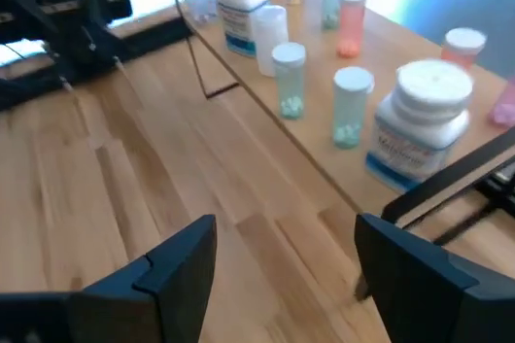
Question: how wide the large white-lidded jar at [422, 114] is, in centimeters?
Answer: Roughly 4.8 cm.

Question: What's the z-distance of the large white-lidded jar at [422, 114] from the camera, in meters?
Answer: The large white-lidded jar at [422, 114] sits about 0.172 m away.

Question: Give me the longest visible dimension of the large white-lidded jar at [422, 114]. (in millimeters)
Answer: Estimated 86 mm.

